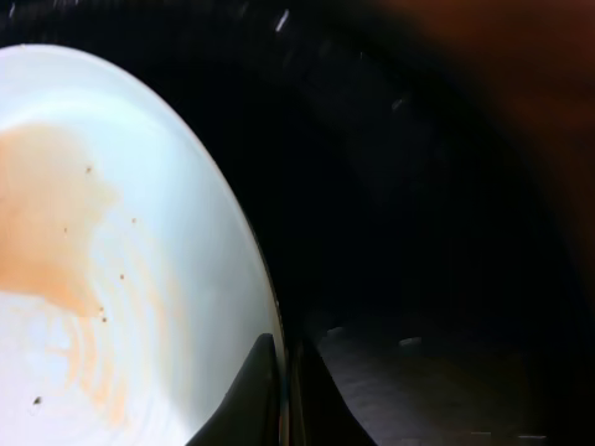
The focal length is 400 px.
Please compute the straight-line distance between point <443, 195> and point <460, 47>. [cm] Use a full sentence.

Measured in 3D, the distance from point <443, 195> to point <460, 47> is 5.3 centimetres.

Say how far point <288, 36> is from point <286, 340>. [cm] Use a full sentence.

The segment joining point <288, 36> and point <286, 340> has a length of 10.9 centimetres.

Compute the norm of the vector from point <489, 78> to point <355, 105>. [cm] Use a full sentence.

Point <355, 105> lies at a distance from point <489, 78> of about 4.6 centimetres.

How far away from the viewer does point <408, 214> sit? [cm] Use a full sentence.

The depth of point <408, 214> is 13.8 centimetres.

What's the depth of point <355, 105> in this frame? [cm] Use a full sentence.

Point <355, 105> has a depth from the camera of 14.4 centimetres.

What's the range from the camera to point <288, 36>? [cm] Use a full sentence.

Relative to the camera, point <288, 36> sits at a depth of 14.8 centimetres.

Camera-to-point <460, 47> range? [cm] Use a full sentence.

Point <460, 47> lies at roughly 14.2 centimetres from the camera.

